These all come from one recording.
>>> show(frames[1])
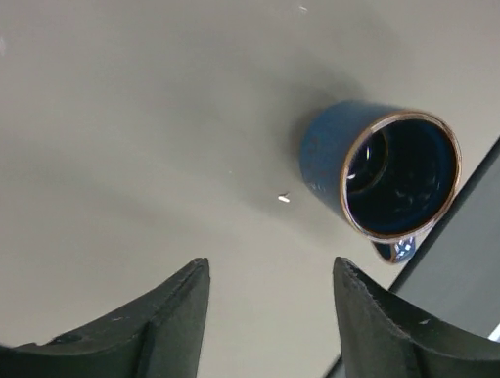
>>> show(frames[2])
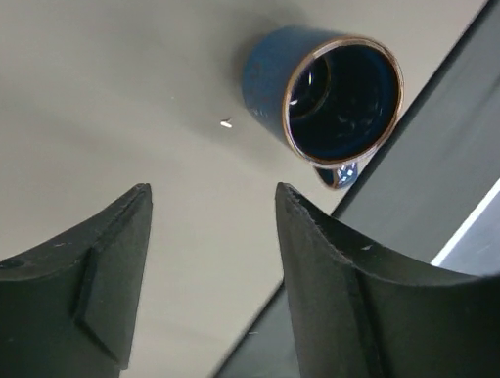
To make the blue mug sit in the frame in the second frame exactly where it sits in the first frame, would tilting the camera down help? No
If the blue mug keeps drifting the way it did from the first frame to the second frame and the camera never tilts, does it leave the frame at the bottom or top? Top
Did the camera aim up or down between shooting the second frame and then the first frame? Up
